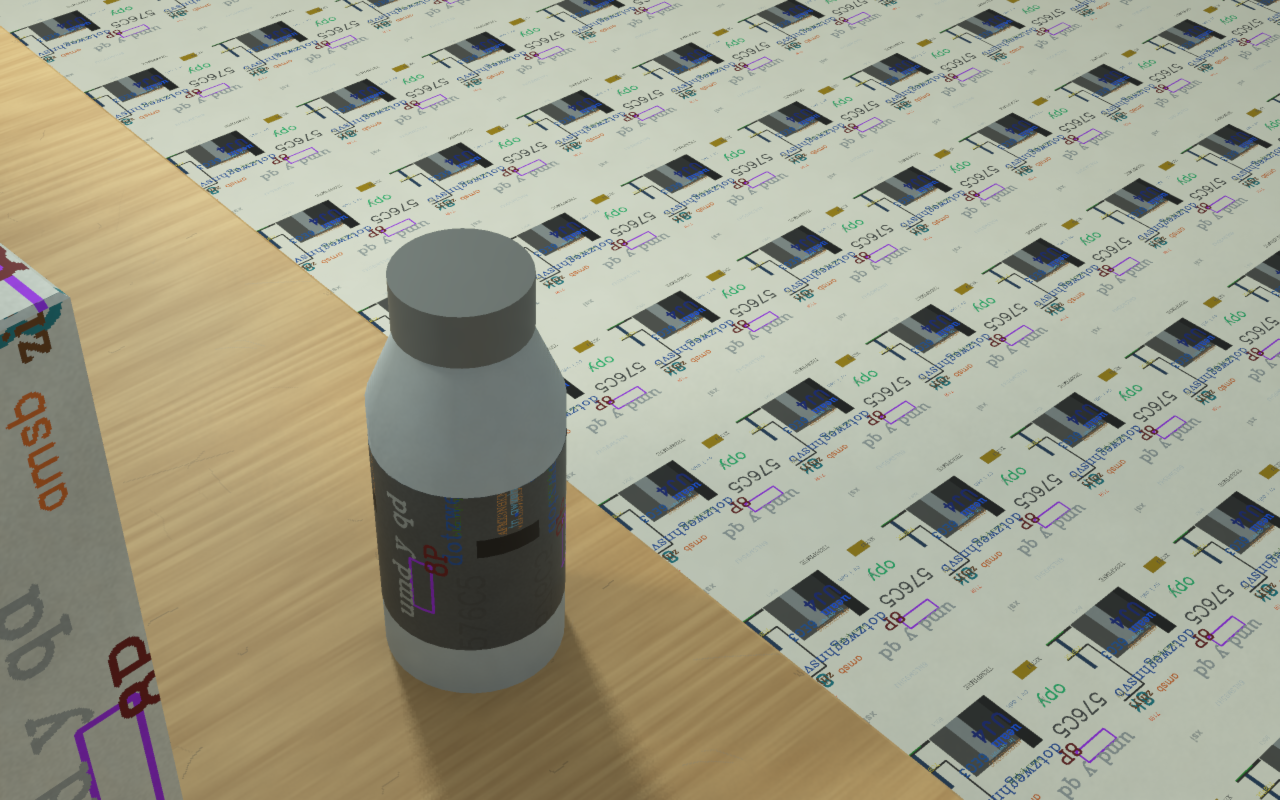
**Question:** Give the depth of the bottle seen at [468, 465] relative to the camera. (Unit: cm) Just the number.
**Answer:** 35.7

**Question:** Guess how far point [109, 430] is from the lens. (Unit: cm) Just the number.
**Answer:** 46.8

**Question:** Compare the depth of point [120, 634] and point [579, 248]. Which is farther?
**Answer:** point [579, 248]

**Question:** Which is at a greater distance from the camera, point [551, 564] or point [686, 271]?
**Answer:** point [686, 271]

